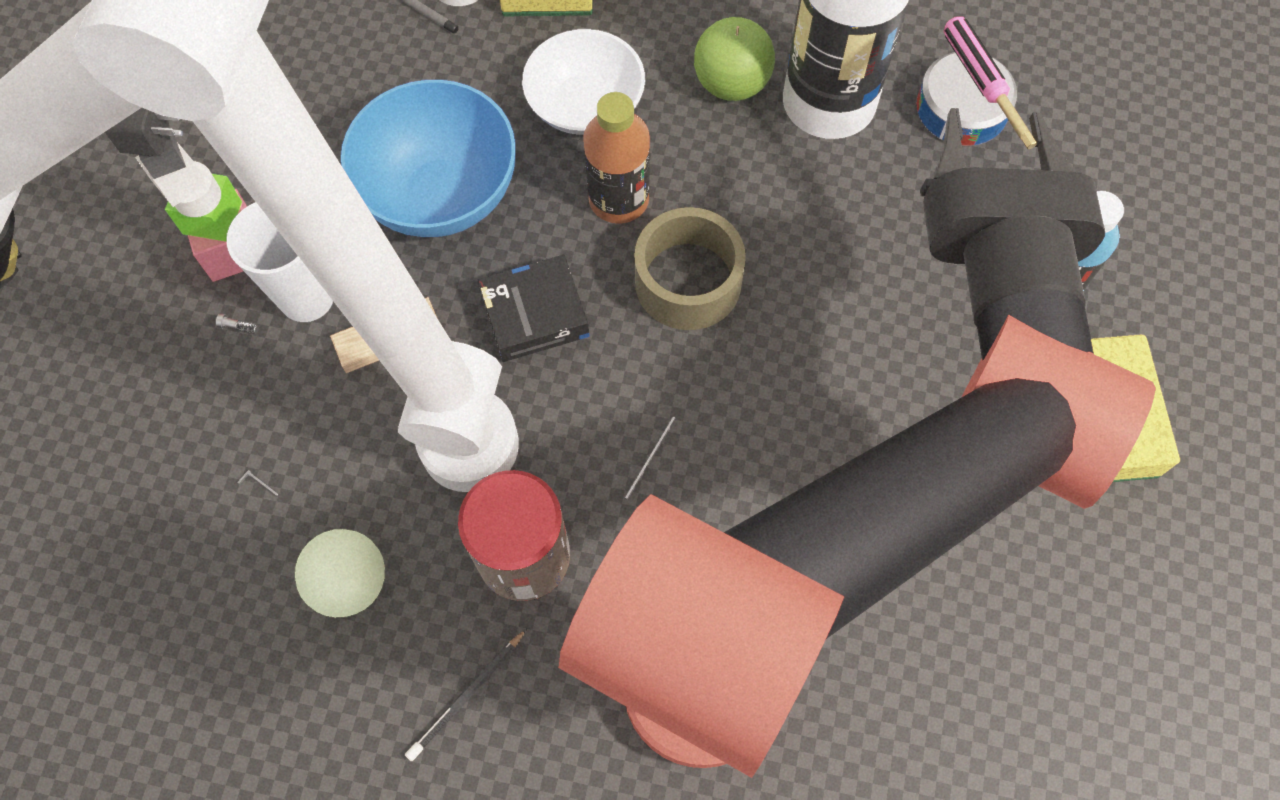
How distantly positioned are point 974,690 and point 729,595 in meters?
0.476

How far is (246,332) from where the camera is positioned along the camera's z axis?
1.013 meters

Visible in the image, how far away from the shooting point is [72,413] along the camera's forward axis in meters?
0.986

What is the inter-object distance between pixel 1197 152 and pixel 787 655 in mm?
812

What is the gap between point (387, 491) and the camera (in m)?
0.959

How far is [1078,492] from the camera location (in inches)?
28.65

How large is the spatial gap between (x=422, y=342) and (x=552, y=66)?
0.444 meters

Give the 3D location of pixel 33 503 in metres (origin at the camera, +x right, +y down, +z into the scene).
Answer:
(-0.494, 0.084, 0.957)

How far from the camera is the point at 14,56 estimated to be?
112.3 cm

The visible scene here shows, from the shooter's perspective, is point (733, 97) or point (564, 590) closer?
point (564, 590)

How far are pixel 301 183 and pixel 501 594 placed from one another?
0.425 meters

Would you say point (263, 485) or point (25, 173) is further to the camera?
point (263, 485)

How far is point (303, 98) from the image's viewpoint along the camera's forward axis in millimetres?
1103

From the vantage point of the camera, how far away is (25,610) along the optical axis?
92.4cm

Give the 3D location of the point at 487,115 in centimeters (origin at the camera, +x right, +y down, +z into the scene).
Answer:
(-13.6, -25.3, 104.4)

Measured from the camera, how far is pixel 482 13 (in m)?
1.139

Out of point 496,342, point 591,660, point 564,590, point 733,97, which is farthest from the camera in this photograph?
point 733,97
